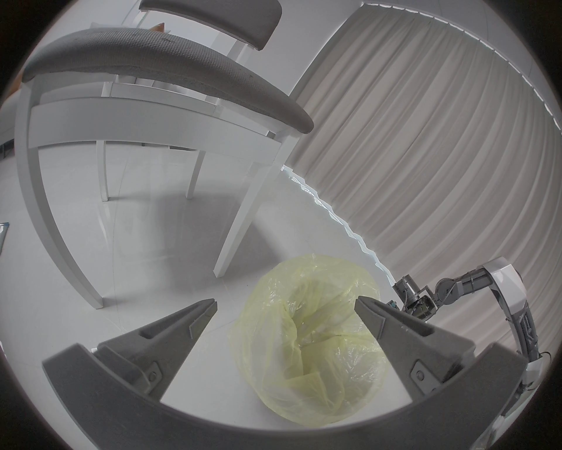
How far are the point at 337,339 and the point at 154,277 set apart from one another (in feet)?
1.457

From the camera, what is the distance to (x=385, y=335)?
0.056 metres

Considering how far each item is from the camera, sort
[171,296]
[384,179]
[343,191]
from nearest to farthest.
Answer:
[171,296] < [384,179] < [343,191]

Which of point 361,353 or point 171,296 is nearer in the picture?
point 361,353

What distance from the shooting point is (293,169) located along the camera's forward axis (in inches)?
63.76

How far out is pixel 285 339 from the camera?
0.143 meters

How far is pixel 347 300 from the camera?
264 millimetres

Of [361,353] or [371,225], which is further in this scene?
[371,225]

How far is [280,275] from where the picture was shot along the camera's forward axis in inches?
8.03

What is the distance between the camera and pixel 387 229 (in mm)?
1064

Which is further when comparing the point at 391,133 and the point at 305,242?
the point at 391,133

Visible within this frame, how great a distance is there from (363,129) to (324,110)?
0.477 metres

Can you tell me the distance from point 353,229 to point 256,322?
1.300 m

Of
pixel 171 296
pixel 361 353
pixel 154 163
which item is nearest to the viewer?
pixel 361 353

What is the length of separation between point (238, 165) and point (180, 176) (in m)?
0.537

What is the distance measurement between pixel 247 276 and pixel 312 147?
145.4 cm

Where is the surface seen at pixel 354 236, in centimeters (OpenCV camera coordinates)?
(64.9, 9.1, 127.7)

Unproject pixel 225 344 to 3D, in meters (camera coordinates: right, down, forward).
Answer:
(-0.136, 0.280, 0.293)

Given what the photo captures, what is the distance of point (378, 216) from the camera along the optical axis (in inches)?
45.65

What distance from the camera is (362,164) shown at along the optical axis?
1.210 m

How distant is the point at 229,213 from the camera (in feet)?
2.134

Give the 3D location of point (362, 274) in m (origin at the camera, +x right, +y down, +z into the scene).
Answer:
(0.159, 0.095, 0.272)

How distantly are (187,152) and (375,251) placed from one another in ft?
5.353
